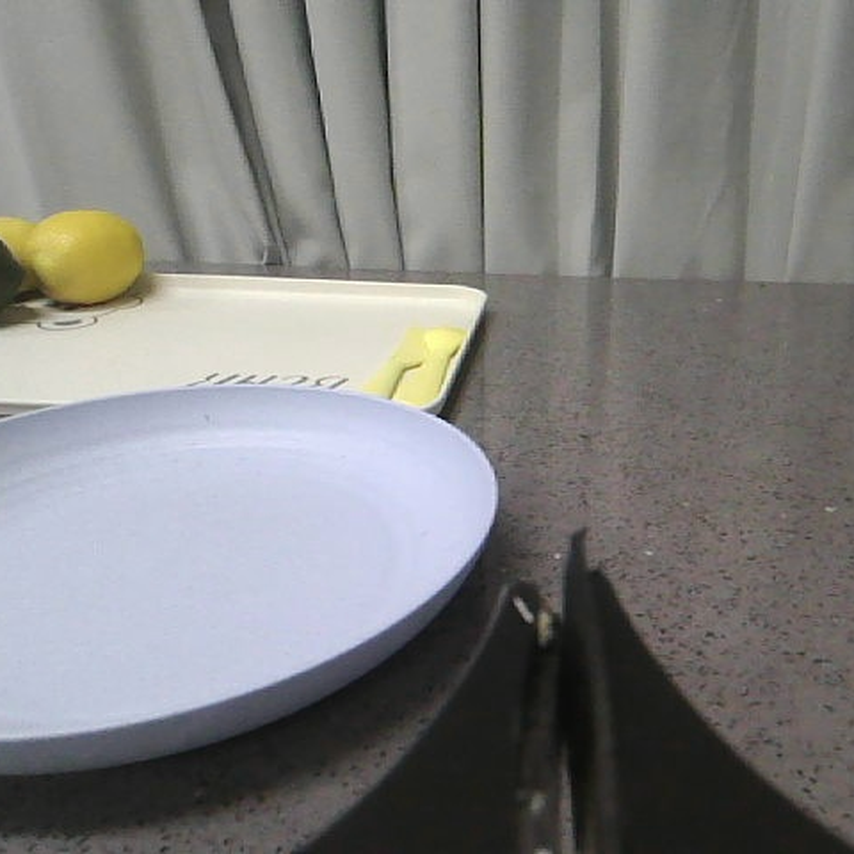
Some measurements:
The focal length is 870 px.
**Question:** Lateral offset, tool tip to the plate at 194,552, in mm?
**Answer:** The arm's lateral step to align the jaws with the plate at 194,552 is 130 mm left.

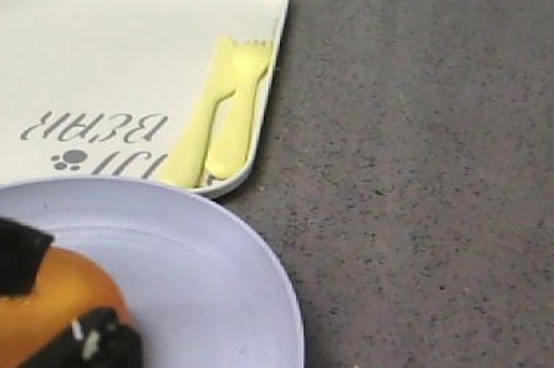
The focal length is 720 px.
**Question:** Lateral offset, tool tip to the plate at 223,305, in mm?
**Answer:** The arm's lateral step to align the jaws with the plate at 223,305 is 56 mm left.

